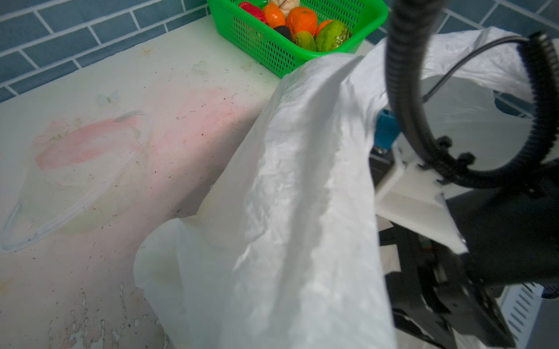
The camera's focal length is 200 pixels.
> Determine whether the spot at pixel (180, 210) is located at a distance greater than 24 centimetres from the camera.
Yes.
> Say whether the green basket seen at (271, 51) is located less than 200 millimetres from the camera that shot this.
No.
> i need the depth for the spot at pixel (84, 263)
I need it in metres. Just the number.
0.269
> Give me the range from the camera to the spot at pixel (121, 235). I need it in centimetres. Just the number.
28.6
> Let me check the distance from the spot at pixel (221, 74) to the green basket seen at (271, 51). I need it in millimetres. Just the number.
121
